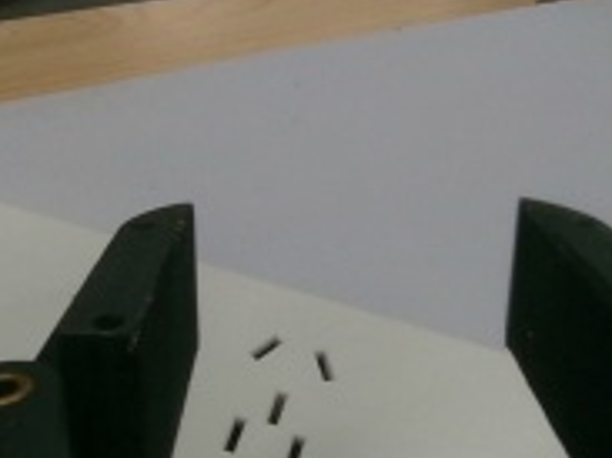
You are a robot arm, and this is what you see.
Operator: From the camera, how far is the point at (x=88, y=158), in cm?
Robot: About 24.3 cm.
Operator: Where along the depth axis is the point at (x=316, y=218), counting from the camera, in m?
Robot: Maybe 0.235 m.
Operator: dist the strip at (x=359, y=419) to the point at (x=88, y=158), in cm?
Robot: approx 13.8 cm
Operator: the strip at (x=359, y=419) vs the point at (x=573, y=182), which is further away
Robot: The point at (x=573, y=182) is farther.
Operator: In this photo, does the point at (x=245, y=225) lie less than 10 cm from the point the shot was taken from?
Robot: No.
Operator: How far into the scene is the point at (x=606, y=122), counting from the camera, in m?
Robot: Roughly 0.304 m from the viewpoint.
